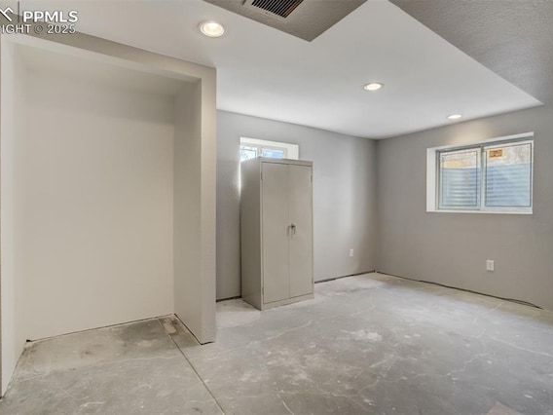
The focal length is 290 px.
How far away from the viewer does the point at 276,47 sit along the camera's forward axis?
2.04m

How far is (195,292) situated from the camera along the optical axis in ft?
8.04

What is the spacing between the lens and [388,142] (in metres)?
4.88

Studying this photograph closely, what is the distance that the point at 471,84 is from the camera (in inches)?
106

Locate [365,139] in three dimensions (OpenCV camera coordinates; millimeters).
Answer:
(1510, -1154, 4922)

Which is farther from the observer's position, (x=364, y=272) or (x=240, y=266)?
(x=364, y=272)

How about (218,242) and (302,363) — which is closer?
(302,363)

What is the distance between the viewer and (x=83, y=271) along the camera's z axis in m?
2.53

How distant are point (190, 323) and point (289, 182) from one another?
72.9 inches

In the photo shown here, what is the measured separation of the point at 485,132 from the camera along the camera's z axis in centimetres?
371

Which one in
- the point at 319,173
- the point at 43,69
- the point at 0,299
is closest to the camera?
the point at 0,299

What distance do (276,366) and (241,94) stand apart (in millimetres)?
2493

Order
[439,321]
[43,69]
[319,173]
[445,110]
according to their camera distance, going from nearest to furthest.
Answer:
[43,69] < [439,321] < [445,110] < [319,173]

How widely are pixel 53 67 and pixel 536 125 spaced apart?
15.9 ft

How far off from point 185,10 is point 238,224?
2383 mm

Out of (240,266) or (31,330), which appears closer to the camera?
(31,330)

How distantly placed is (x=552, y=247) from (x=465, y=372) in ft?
7.31

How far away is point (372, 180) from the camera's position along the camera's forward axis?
5.02 meters

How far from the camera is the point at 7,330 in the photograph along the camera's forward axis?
1.74 m

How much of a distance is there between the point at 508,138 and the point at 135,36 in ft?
13.8

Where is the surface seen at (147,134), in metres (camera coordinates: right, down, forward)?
(-1.30, -0.73, 2.83)

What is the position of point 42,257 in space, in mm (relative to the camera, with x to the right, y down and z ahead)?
(-1975, 422, 2344)

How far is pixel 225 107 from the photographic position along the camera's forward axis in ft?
11.0
